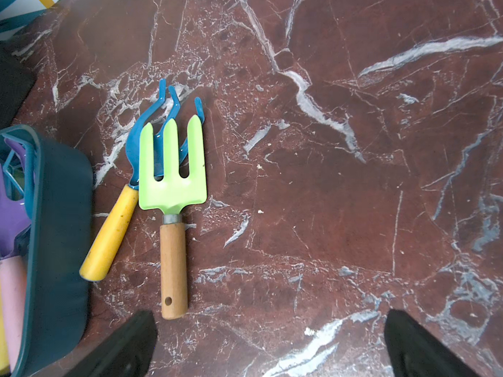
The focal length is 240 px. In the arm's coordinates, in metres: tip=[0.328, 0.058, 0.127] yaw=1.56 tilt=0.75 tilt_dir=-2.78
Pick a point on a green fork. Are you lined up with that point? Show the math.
Green fork: pixel (172, 180)
Going straight down, the gripper lands at: (314, 281)
Error right in the image ≈ -0.140 m
Error up in the image ≈ 0.087 m
Image right, in the arm's axes = (cos(yaw), sin(yaw)) = (cos(1.56), sin(1.56)) = (0.011, 1.000)
Image up, in the arm's axes = (-sin(yaw), cos(yaw)) = (-1.000, 0.011)
Move = error right * image right + error up * image up = -0.140 * (0.011, 1.000) + 0.087 * (-1.000, 0.011) = (-0.089, -0.139) m
Goal = tip + move = (0.328, 0.058) + (-0.089, -0.139) = (0.239, -0.081) m
Distance to move = sqrt((-0.089)^2 + (-0.139)^2) = 0.165 m
Lined up (within 0.02 m)? 0.165 >= 0.02, so no
